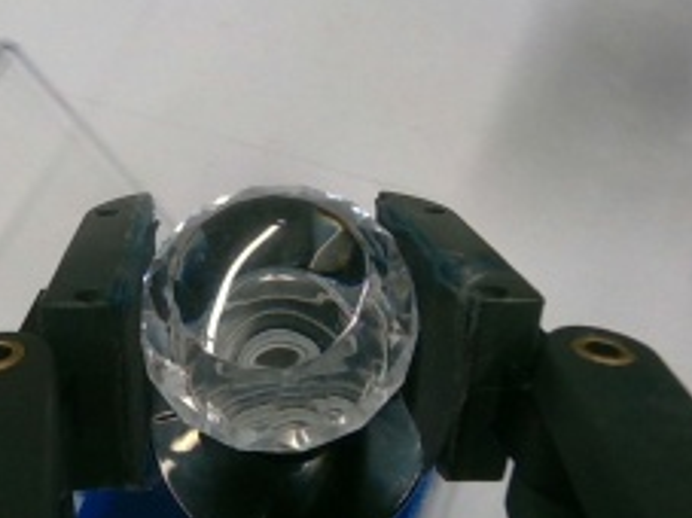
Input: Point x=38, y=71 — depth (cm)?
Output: Approximately 24.7 cm.
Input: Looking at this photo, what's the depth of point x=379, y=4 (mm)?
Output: 265 mm or so.
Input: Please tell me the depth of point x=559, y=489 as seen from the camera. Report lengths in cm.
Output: Its depth is about 7.6 cm.
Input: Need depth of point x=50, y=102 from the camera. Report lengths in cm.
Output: It's about 24.0 cm away.
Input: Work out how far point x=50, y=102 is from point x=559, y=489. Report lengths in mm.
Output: About 229 mm.
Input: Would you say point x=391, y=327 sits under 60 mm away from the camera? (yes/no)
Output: No
